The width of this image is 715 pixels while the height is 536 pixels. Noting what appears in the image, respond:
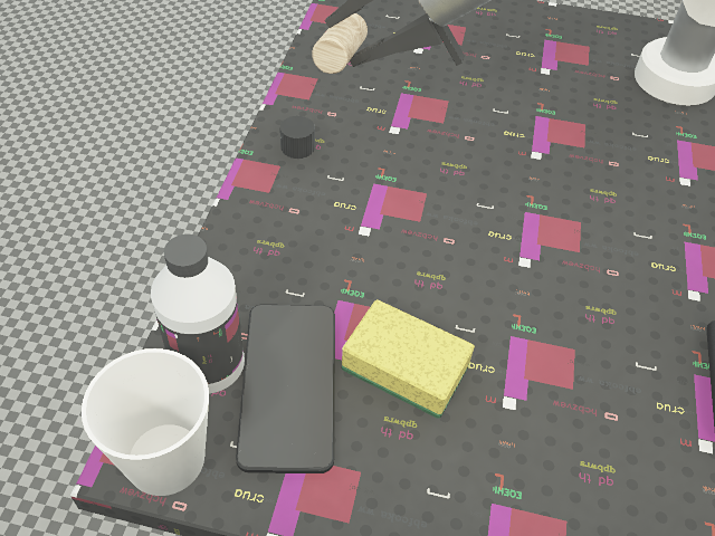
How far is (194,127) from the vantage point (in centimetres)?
198.7

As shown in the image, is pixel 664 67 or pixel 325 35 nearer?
pixel 325 35

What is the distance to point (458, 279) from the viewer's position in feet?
2.336

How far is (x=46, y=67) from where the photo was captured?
212.5 cm

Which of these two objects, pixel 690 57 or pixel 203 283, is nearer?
pixel 203 283

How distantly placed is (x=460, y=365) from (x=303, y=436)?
0.456ft

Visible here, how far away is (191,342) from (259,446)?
9.9 centimetres

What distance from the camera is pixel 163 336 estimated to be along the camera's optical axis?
577 millimetres

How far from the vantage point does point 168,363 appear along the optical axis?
547mm

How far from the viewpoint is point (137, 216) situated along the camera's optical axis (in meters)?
1.776

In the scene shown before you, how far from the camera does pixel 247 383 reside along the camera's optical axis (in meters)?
0.620

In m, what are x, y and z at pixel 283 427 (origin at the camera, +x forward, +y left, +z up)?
(0.597, 0.059, -0.127)

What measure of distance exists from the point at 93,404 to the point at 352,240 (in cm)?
30.7

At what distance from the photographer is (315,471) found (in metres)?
0.578

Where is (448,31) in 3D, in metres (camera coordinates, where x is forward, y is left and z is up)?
(0.646, -0.078, 0.203)

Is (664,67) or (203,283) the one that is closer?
(203,283)

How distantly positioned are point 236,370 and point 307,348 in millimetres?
64
